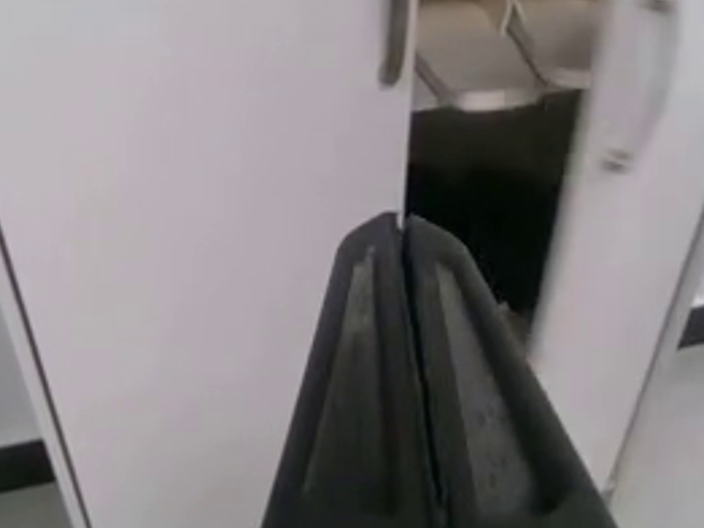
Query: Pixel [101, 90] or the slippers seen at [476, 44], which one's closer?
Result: Pixel [101, 90]
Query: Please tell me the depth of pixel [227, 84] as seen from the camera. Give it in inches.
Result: 19 inches
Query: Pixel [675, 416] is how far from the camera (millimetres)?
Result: 1108 millimetres
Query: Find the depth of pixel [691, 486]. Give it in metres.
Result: 1.05 metres
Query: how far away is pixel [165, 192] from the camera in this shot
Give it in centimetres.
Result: 51 centimetres
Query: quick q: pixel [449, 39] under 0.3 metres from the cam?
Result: No
